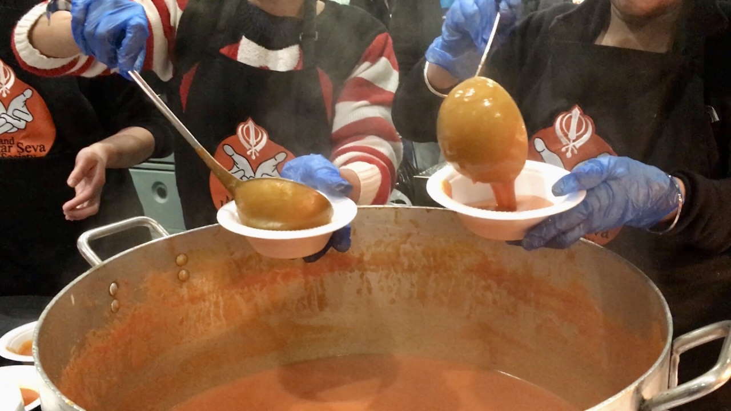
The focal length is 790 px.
### Give me the range from the camera to the blue latex glove near (607, 201). (in cm) Digits only.
80.3

### Is the ladle handle near (185, 134) further back in the scene than pixel (629, 2)?
no

### Pixel (418, 112) or the white foam bowl near (483, 192): which one is farther away from the camera?
pixel (418, 112)

### How far is the metal ladle near (256, 192) from me, looking through this camera? (in cm) Digits only.
84.1

### Please estimate how far the ladle handle near (185, 134) lies from the white foam bowl near (483, 192). (in cm) Digits only.
32.6

### Pixel (226, 311) — depth? (in cm) Digits only.
103.5

### Camera distance of pixel (179, 87)? (in cm) Digits only.
117.6

